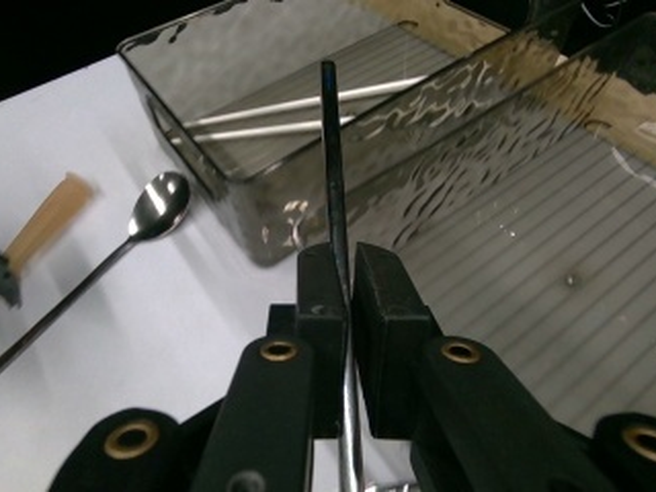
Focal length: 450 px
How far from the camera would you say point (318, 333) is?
7.4 cm.

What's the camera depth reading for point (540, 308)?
About 24.1 cm.

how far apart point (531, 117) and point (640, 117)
Somewhere around 9.5 cm.

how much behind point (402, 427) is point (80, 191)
That's about 21.3 cm.

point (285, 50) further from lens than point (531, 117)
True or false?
true

